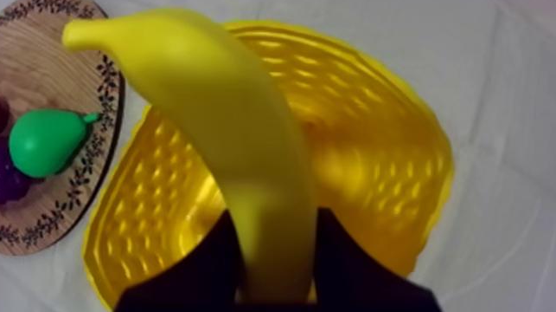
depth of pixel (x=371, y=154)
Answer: 0.268 m.
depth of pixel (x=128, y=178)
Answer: 0.194 m.
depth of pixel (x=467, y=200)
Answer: 0.280 m.
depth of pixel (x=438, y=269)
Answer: 0.274 m.
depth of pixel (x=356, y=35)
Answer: 0.296 m.
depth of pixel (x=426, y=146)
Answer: 0.200 m.
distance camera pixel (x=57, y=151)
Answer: 0.244 m.
